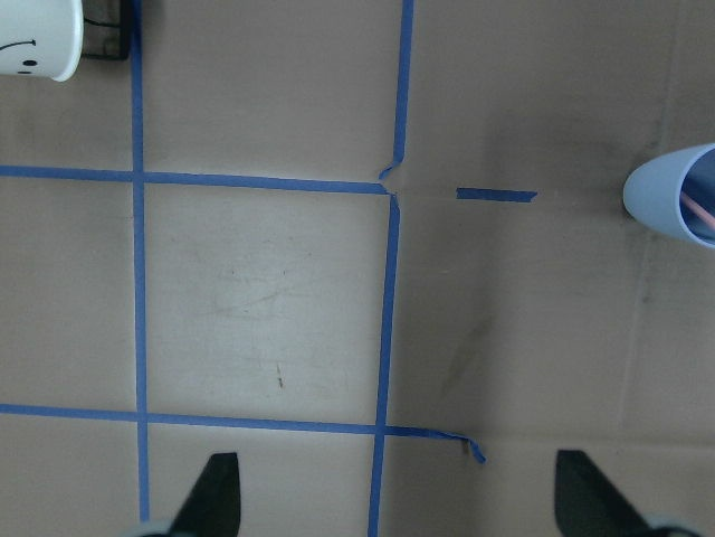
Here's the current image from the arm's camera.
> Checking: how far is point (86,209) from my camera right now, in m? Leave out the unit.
0.487
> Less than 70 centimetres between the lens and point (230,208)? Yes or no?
Yes
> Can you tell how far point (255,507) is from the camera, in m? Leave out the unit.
0.538
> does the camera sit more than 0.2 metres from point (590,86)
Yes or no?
Yes
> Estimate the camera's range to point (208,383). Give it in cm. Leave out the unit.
51.5
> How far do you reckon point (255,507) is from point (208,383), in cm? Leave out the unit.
14.3
